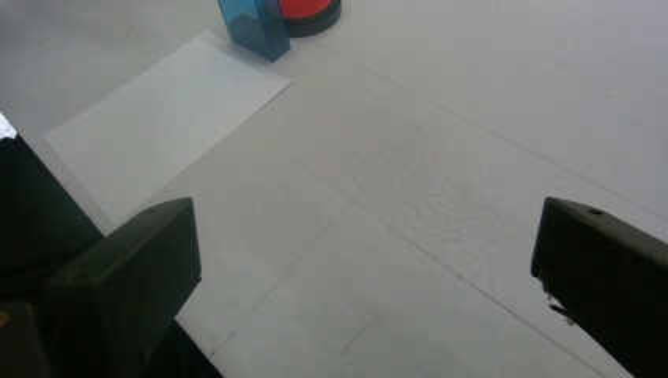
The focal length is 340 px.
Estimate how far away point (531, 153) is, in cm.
20.4
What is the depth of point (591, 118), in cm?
21.3
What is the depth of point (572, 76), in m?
0.23
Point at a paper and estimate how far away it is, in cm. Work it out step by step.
Position in the image: (142, 134)
Opposite edges: (81, 181), (234, 57)
Apparent span = √((234 − 81)² + (181 − 57)²) = 197 px
True span ≈ 14.0 cm
Depth = focal length × true span ÷ apparent span = 340 × 14.0 ÷ 197 = 24.2 cm
